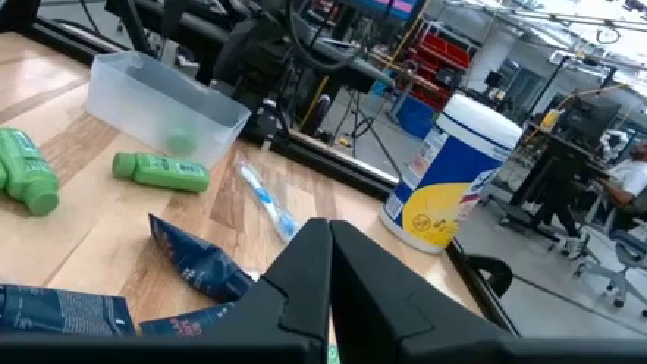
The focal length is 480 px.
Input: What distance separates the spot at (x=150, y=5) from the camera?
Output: Roughly 100 centimeters from the viewpoint.
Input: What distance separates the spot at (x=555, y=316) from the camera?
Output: Roughly 331 centimeters from the viewpoint.
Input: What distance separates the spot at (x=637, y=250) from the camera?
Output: Roughly 416 centimeters from the viewpoint.
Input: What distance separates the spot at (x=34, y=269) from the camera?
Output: Roughly 31 centimeters from the viewpoint.
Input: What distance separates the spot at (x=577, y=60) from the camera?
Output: Roughly 520 centimeters from the viewpoint.
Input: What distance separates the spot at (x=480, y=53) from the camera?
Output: Roughly 536 centimeters from the viewpoint.
